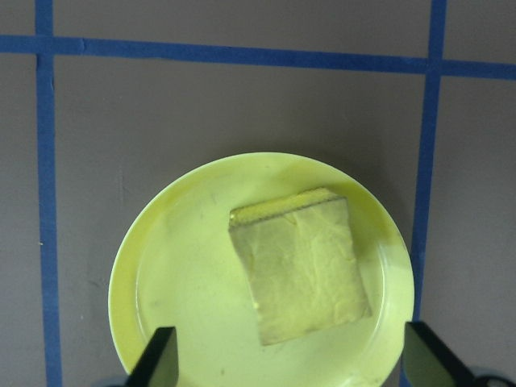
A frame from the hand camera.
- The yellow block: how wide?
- 60 mm
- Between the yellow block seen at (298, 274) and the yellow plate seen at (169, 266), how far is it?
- 83 mm
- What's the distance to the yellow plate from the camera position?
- 233 mm
